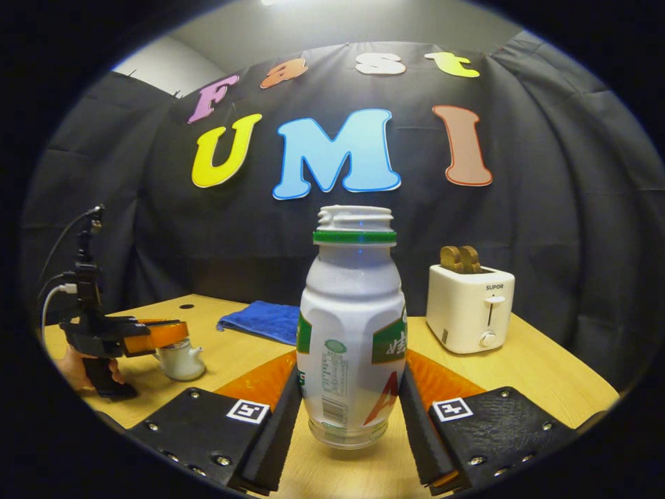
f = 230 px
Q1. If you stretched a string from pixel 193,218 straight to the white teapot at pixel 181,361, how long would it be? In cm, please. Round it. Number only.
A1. 63

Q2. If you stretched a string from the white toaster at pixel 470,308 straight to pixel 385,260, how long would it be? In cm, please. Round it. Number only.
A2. 30

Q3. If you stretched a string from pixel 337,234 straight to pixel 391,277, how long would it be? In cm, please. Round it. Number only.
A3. 3

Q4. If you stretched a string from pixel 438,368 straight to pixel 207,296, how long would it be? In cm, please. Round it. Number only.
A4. 83

